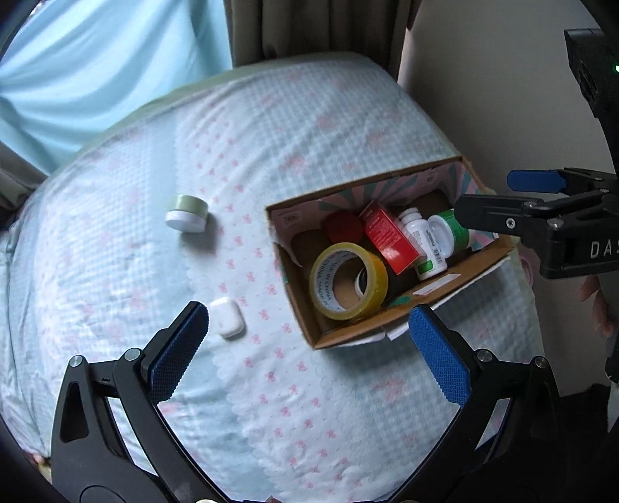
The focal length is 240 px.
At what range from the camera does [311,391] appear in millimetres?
297

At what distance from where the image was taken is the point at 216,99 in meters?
0.533

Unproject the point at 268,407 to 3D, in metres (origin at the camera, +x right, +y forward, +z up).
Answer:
(-0.060, 0.284, -0.245)

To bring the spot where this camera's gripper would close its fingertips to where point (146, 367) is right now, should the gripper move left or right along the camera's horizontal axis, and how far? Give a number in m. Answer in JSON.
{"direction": "left", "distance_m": 0.057}

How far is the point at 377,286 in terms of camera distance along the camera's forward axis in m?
0.289

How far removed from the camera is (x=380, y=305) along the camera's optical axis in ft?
1.055

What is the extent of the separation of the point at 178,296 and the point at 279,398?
22.9 centimetres

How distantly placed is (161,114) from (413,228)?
0.720 m

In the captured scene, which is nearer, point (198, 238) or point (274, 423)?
point (274, 423)

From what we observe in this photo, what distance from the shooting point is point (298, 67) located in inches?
22.75

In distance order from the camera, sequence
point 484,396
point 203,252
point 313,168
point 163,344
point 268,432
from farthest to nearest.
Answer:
point 313,168 > point 203,252 > point 268,432 > point 163,344 > point 484,396

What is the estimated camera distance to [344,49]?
614 millimetres

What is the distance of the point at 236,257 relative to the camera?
0.373 meters

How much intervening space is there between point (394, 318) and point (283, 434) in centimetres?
24.2

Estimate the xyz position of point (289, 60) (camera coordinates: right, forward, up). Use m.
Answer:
(-0.061, 0.596, 0.578)

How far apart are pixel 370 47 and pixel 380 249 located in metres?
0.728

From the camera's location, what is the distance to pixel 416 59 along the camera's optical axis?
566 millimetres

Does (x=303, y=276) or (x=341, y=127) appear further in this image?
(x=341, y=127)

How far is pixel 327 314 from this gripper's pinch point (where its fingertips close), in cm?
18.7

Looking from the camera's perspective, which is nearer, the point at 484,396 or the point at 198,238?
the point at 484,396

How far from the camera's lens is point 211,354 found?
1.029ft

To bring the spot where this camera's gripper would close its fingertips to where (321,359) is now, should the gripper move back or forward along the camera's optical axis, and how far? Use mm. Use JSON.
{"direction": "forward", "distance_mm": 186}

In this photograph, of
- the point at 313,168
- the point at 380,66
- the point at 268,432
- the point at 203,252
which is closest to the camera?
the point at 268,432

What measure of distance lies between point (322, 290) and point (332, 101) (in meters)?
0.464

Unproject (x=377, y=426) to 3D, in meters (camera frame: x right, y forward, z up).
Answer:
(0.105, 0.271, -0.285)

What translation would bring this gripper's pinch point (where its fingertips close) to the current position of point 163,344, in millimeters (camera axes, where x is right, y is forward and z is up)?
(-56, -58, -5)

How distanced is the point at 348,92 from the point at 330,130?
0.177 metres
